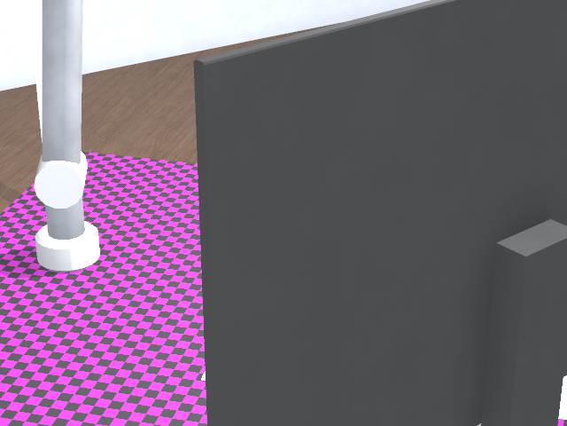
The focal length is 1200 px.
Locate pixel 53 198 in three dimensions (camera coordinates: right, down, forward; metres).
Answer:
(-0.248, -0.016, 1.297)

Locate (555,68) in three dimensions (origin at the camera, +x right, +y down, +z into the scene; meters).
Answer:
(0.174, -0.092, 0.764)

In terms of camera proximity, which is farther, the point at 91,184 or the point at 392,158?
the point at 91,184

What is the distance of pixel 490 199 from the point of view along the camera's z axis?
2.514ft

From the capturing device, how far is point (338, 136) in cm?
65.8

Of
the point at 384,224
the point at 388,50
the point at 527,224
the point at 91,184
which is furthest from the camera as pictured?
the point at 91,184

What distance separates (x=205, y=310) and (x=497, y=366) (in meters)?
0.259

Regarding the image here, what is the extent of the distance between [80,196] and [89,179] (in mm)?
265

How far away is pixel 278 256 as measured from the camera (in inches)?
25.94

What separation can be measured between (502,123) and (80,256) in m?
0.691

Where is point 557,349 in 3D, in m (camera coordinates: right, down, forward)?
(0.190, 0.094, 0.830)

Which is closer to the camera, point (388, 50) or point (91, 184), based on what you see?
point (388, 50)

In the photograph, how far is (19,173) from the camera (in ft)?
10.254

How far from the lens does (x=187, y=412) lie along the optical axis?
1094mm

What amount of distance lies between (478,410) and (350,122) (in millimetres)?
280

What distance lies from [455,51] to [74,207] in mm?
709

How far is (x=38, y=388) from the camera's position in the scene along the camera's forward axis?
3.706 feet

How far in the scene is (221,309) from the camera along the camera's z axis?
64.4 cm

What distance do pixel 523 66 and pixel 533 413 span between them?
251 millimetres

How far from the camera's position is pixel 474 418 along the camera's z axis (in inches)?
33.11

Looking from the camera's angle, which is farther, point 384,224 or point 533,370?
point 533,370

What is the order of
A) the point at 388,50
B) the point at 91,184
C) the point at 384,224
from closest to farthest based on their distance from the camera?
the point at 388,50
the point at 384,224
the point at 91,184

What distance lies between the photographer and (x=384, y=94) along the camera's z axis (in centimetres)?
67.0
